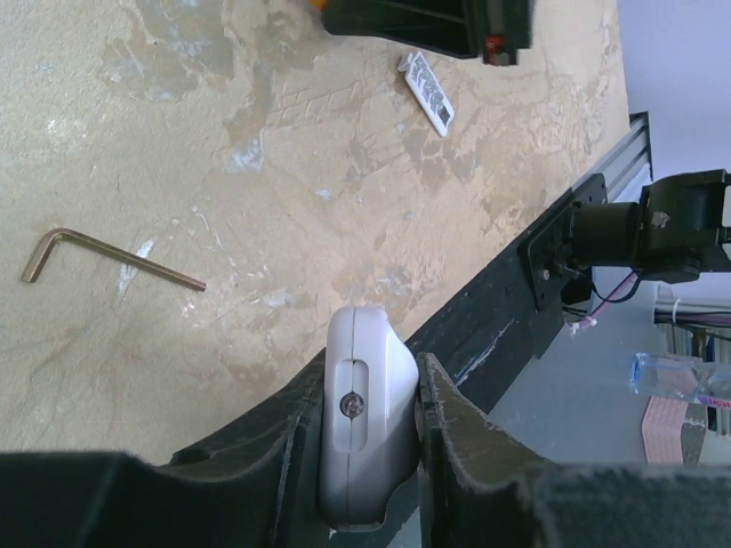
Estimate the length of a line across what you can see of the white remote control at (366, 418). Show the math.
Actual size ≈ 2.0 cm
Opposite edges: (323, 416), (414, 421)
Apparent size = √((414 − 323)² + (421 − 416)²) = 91 px
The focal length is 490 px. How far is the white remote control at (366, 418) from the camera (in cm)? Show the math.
Depth = focal length × actual size / apparent size = 490 × 2.0 / 91 = 10.8 cm
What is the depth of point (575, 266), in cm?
48.6
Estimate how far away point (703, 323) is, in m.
0.737
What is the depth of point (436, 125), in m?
0.328
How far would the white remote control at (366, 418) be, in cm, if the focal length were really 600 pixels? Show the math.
Depth = focal length × actual size / apparent size = 600 × 2.0 / 91 = 13.2 cm
